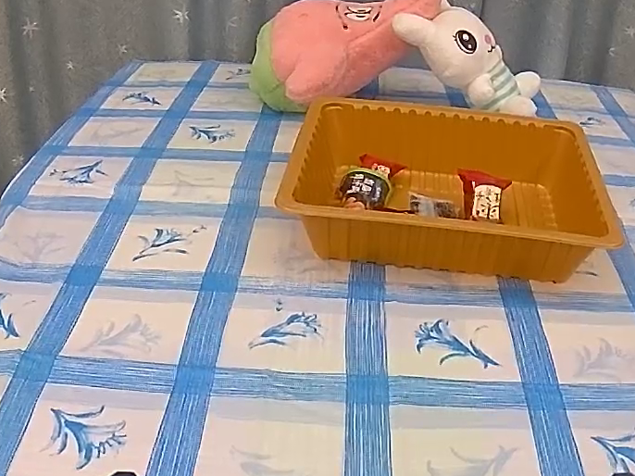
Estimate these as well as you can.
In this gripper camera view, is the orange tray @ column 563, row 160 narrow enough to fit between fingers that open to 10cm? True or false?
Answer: false
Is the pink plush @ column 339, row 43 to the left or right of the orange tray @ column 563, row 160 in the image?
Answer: left
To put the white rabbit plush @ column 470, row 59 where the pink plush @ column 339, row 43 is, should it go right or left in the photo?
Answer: left
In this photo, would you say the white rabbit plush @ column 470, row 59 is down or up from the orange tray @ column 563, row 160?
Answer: up
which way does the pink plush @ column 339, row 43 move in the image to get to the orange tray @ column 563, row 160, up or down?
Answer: down
